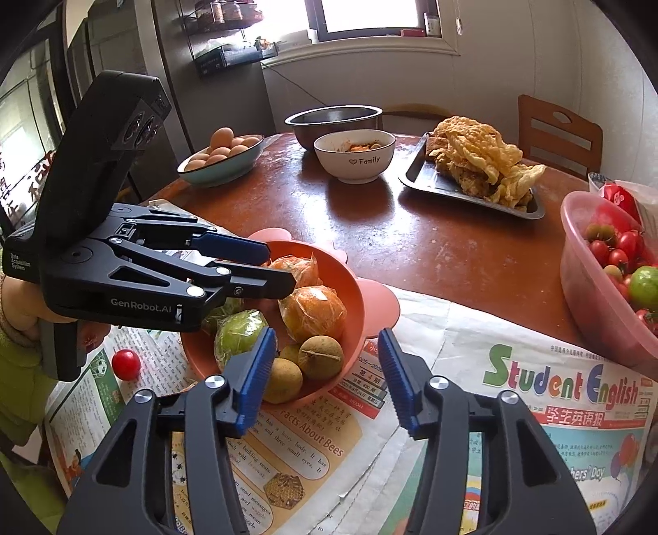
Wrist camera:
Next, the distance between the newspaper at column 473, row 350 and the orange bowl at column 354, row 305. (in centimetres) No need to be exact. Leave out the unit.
9
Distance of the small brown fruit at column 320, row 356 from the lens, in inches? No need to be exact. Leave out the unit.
5
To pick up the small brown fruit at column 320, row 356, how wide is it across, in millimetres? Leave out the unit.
25
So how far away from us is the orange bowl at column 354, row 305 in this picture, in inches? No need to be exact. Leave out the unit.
7
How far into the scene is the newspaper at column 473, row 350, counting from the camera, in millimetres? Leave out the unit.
149
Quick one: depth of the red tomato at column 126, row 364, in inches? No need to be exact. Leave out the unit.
6
